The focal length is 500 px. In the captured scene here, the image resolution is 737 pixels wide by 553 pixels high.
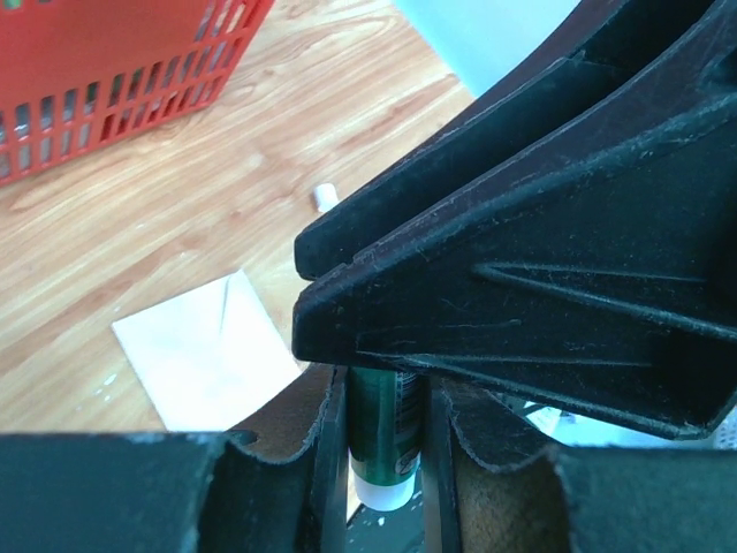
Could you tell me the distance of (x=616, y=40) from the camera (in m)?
0.088

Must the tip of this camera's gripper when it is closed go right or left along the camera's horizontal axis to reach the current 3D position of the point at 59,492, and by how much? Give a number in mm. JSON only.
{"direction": "left", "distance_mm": 26}

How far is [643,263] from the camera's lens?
0.267 feet

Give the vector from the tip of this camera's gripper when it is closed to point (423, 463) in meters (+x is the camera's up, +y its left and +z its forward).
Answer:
(-0.023, -0.006, -0.039)

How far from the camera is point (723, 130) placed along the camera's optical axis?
0.067m

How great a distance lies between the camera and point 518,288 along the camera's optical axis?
0.082m

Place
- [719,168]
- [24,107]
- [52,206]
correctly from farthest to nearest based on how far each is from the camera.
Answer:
[52,206]
[24,107]
[719,168]

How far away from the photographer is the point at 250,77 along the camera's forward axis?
53.1 centimetres

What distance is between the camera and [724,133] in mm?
68

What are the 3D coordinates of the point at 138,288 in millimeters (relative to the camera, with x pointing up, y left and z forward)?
(-10, 182, 404)

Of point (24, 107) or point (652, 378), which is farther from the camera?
point (24, 107)

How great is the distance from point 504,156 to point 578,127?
0.025 metres

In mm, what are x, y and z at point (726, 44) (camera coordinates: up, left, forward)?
(30, -47, 62)

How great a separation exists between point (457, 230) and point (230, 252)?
15.68 inches

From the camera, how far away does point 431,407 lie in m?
0.096

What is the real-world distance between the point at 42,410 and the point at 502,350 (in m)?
0.363

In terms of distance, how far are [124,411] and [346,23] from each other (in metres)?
0.519

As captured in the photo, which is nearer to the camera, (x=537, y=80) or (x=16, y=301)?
(x=537, y=80)

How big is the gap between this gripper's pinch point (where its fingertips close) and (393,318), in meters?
0.064

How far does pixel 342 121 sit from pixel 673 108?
535 mm

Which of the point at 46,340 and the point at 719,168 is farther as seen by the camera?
the point at 46,340

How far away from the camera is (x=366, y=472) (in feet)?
0.389

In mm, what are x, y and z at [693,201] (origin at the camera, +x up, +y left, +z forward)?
(12, -50, 74)

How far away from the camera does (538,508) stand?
3.8 centimetres

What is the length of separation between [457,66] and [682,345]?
716 millimetres

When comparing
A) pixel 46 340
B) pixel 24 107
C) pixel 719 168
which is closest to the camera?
pixel 719 168

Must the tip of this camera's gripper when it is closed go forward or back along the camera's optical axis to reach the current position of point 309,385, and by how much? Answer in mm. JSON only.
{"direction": "back", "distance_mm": 48}
